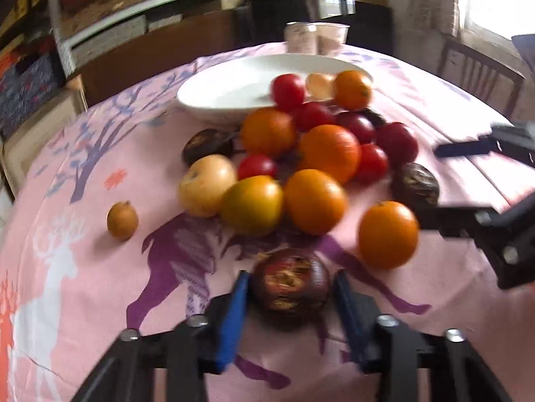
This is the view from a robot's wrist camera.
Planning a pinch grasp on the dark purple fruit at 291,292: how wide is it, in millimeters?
38 mm

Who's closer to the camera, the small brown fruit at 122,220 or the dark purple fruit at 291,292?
The dark purple fruit

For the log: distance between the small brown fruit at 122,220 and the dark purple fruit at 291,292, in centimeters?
12.9 cm

